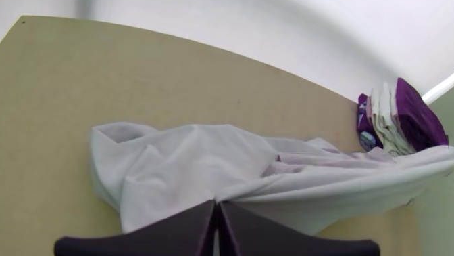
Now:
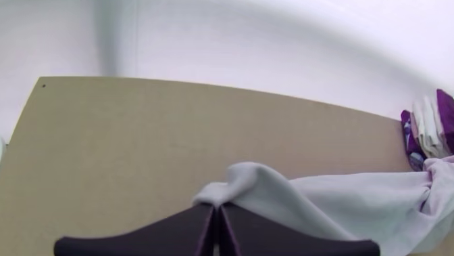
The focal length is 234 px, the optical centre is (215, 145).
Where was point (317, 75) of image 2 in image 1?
[274, 43]
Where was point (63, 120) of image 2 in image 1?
[34, 47]
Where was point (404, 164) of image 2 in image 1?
[353, 139]
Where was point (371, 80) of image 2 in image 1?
[330, 58]
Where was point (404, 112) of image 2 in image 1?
[361, 96]
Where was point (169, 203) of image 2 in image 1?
[106, 118]
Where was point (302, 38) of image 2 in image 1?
[261, 5]
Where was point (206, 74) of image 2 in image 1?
[168, 26]
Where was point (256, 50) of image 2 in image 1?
[216, 10]
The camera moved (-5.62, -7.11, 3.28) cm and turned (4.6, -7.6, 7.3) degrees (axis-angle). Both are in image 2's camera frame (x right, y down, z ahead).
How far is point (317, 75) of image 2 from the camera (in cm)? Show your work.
Same point in image 1: (274, 43)
Lens distortion: too large to triangulate
Estimated depth ≈ 51.0 cm
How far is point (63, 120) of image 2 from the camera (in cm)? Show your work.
Same point in image 1: (34, 47)
Lens distortion: too large to triangulate
Estimated depth ≈ 31.9 cm
